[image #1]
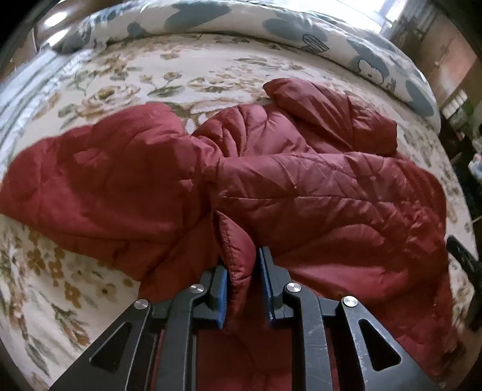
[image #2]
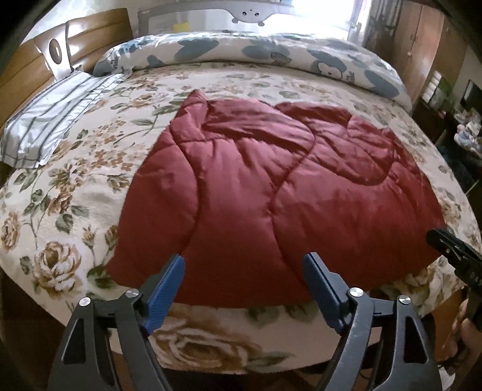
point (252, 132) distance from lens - 24 cm
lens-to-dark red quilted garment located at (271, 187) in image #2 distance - 18 cm
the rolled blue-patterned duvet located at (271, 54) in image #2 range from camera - 76 cm
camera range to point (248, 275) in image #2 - 16 cm
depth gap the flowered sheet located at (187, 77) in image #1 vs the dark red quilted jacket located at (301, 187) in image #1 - 17 cm
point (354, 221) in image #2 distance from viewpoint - 17 cm
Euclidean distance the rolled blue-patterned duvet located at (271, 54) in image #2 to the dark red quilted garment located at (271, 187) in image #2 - 97 cm
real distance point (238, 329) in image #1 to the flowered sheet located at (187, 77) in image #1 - 39 cm
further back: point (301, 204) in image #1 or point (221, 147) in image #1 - point (221, 147) in image #1
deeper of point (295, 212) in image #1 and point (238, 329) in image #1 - point (295, 212) in image #1
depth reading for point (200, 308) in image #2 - 20 cm
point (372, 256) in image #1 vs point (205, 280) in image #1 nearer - point (205, 280) in image #1
